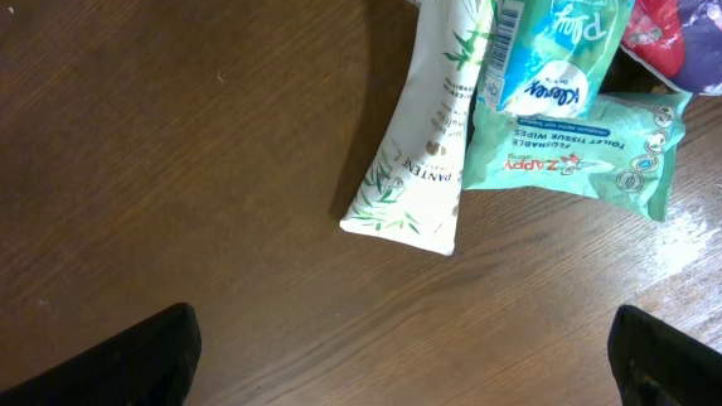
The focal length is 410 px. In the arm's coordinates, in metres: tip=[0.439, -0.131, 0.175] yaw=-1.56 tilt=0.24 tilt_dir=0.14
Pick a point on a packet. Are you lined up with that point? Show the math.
Packet: pixel (405, 208)
Going straight down, the gripper lands at: (408, 191)
Error right in the picture ≈ -0.002 m
Error up in the picture ≈ -0.012 m
Picture right, in the arm's axes = (cos(yaw), sin(yaw)) = (cos(-1.56), sin(-1.56)) = (0.011, -1.000)
Picture up, in the arm's axes = (-sin(yaw), cos(yaw)) = (1.000, 0.011)
Move = error right * picture right + error up * picture up = -0.002 * (0.011, -1.000) + (-0.012) * (1.000, 0.011) = (-0.012, 0.002) m
Target = tip + move = (0.439, -0.131) + (-0.012, 0.002) = (0.427, -0.129) m
Length of the move = sqrt((-0.012)^2 + 0.002^2) = 0.012 m
Lined up (within 0.02 m)? 0.012 < 0.02, so yes
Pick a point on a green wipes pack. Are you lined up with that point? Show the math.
Green wipes pack: pixel (600, 158)
Going straight down, the gripper lands at: (408, 191)
Error right in the picture ≈ 0.109 m
Error up in the picture ≈ 0.020 m
Picture right, in the arm's axes = (cos(yaw), sin(yaw)) = (cos(-1.56), sin(-1.56)) = (0.011, -1.000)
Picture up, in the arm's axes = (-sin(yaw), cos(yaw)) = (1.000, 0.011)
Move = error right * picture right + error up * picture up = 0.109 * (0.011, -1.000) + 0.020 * (1.000, 0.011) = (0.021, -0.109) m
Target = tip + move = (0.439, -0.131) + (0.021, -0.109) = (0.460, -0.240) m
Length of the move = sqrt(0.021^2 + (-0.109)^2) = 0.111 m
Lined up (within 0.02 m)? 0.111 >= 0.02, so no
